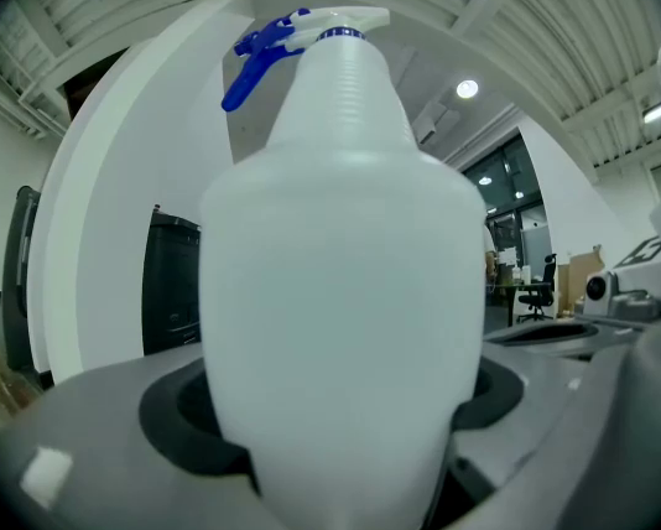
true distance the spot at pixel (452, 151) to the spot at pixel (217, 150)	20.2 feet.
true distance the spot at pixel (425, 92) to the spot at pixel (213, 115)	16.2 feet.
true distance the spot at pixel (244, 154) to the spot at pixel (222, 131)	15.5 feet.
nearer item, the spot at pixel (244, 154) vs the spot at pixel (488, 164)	The spot at pixel (488, 164).
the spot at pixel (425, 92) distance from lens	10.8 feet.
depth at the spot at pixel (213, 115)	5.6 feet.
